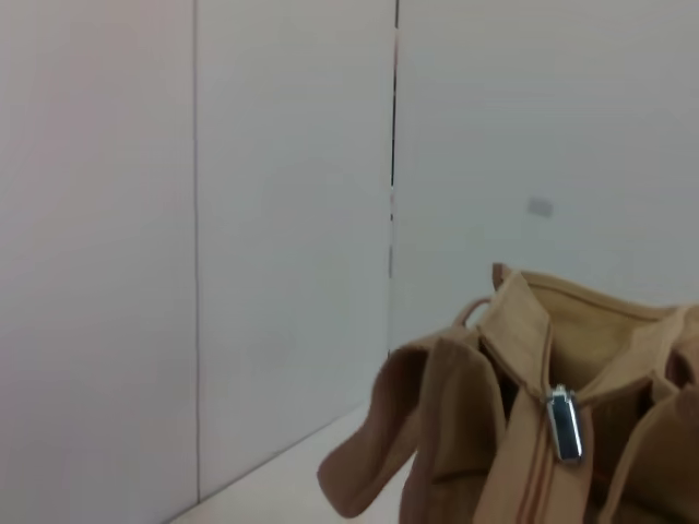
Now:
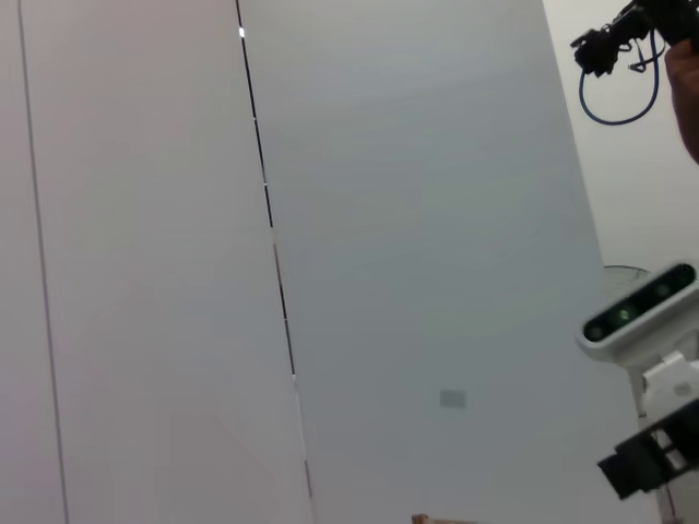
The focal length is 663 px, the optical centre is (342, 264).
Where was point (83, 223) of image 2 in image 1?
out of view
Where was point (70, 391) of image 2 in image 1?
[208, 121]
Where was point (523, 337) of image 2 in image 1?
[627, 158]
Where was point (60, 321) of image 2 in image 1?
[204, 56]
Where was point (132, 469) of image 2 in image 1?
[250, 203]
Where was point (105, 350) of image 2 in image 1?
[238, 93]
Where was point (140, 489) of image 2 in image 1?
[254, 221]
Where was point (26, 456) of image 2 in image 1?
[171, 167]
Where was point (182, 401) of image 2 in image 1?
[296, 157]
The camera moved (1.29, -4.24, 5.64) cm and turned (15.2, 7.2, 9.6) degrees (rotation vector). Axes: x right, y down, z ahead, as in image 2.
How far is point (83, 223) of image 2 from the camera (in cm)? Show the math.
In image 1: out of view, so can't triangulate
Estimated depth ≈ 57.6 cm
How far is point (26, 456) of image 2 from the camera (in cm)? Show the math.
In image 1: (171, 167)
Lens distortion: small
With the camera's turn undone = (171, 167) rotated by (-15.2, -7.2, -9.6) degrees = (79, 382)
Parallax in y = 382 − 456 = -74 px
Pixels from centre = 382 − 264 = 118 px
Depth = (focal length × move down − pixels from centre × move ahead) ÷ parallax = (663 × (-4.24) − 118 × 5.64) ÷ (-74) = (-2811.12 − 665.52) ÷ (-74) = -3476.64 ÷ (-74) = 47.0 cm
